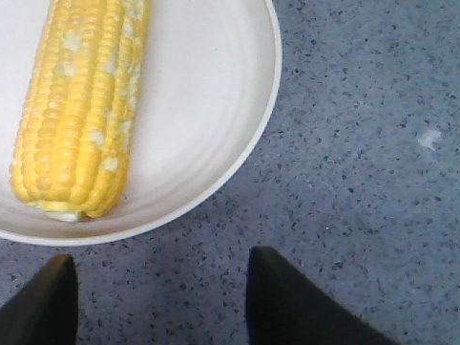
A crop window starts centred on the image; to move it farther from the yellow corn cob, should it slide left or right? Return JSON. -> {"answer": "right"}
Imagine arms parked at each side of the frame. Which arm, right or left, would need to stretch less to reach the yellow corn cob? Return JSON. -> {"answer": "left"}
